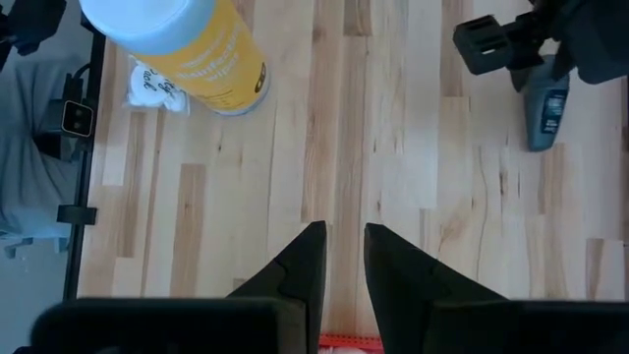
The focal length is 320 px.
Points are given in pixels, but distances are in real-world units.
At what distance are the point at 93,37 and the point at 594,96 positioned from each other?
0.711 meters

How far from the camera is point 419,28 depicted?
0.434 meters

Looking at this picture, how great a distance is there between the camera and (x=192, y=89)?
355 millimetres

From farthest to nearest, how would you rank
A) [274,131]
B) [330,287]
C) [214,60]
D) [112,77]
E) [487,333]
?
[112,77]
[274,131]
[330,287]
[214,60]
[487,333]

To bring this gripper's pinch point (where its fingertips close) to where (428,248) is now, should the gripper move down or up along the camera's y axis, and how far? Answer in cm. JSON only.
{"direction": "down", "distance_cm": 7.1}

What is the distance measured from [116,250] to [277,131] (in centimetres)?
28.8

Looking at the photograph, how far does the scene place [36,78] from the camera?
28.65 inches

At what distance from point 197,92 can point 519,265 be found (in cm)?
44.0

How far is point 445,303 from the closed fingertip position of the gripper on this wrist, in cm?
5.5

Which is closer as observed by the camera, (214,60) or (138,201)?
(214,60)

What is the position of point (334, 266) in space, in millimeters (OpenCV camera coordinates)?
(26, 117, 419)

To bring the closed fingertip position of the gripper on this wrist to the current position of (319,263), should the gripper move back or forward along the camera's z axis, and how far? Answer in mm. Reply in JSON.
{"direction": "back", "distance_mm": 32}

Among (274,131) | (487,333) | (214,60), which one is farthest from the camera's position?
(274,131)

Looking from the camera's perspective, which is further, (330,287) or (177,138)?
(177,138)

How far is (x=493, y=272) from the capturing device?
39.6cm

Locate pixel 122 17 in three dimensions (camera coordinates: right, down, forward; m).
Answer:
(-0.148, -0.124, 0.244)

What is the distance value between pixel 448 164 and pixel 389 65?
15.5cm

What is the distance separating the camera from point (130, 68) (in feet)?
1.567

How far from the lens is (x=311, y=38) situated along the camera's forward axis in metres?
0.451

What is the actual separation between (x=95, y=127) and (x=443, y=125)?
1.641ft

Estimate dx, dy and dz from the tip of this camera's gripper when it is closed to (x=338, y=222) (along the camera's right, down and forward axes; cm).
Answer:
(2.1, 4.1, 31.4)

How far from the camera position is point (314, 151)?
0.436 meters

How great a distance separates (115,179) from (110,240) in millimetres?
88

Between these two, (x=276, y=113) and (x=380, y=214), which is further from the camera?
(x=276, y=113)

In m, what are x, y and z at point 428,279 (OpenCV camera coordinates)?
(0.024, 0.021, 0.066)

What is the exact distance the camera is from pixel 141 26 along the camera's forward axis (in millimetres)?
242

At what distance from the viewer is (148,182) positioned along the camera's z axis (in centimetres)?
45.8
